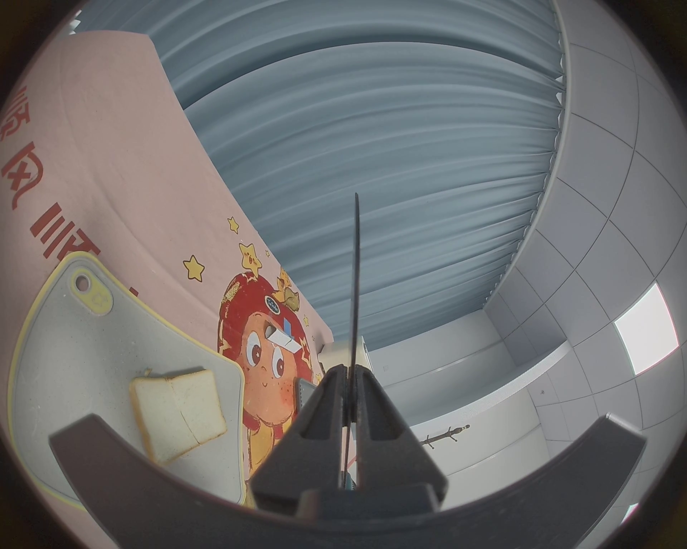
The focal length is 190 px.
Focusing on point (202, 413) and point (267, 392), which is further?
point (267, 392)

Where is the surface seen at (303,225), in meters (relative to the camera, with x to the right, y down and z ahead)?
(-0.223, -0.274, 1.026)

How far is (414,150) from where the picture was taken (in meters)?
0.81

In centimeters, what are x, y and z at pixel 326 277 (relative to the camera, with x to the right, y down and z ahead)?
(-12.1, 3.2, 139.8)

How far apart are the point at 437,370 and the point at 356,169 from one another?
2.76 metres

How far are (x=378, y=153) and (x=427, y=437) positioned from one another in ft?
9.41

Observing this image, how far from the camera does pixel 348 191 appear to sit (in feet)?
3.04

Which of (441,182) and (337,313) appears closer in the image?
(441,182)

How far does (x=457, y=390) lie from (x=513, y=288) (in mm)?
1588

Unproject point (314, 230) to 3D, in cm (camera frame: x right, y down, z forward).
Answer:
(-16.6, -25.4, 106.2)

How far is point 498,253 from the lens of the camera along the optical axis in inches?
63.41

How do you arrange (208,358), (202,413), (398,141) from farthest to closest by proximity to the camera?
1. (398,141)
2. (208,358)
3. (202,413)

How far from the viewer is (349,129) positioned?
703mm

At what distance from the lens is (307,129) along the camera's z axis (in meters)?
0.68

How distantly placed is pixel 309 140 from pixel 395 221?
0.69 meters

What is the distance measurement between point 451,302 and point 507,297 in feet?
2.93

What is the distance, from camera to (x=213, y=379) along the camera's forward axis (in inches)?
6.66

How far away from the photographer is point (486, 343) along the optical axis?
7.653ft

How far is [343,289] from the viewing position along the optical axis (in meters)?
1.53

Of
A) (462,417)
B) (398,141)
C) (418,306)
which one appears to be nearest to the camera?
(398,141)

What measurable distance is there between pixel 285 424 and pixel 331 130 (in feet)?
3.29

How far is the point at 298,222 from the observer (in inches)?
39.48

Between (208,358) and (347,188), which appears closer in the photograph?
(208,358)
